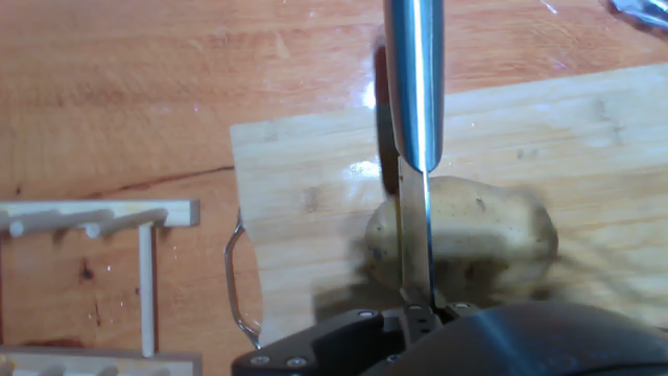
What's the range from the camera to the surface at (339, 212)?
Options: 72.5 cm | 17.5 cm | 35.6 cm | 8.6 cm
35.6 cm
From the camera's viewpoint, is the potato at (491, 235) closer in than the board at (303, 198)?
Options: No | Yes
Yes
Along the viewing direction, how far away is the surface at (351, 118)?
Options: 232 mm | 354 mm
354 mm
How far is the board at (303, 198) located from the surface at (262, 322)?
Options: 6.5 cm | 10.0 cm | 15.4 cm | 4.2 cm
10.0 cm
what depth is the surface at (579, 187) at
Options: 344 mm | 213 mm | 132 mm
344 mm
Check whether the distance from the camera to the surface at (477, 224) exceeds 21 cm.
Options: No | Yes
Yes
